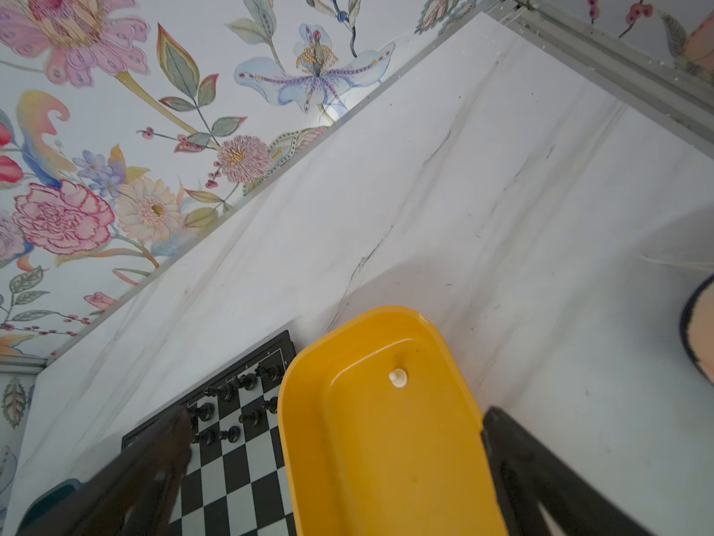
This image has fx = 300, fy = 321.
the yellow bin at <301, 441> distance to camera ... 276 mm
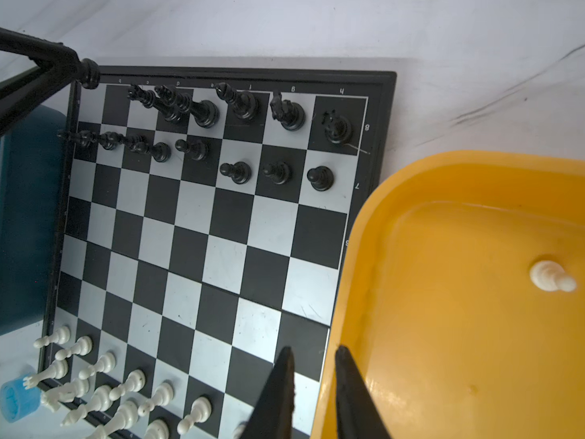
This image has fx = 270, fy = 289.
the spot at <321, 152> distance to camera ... 179 mm
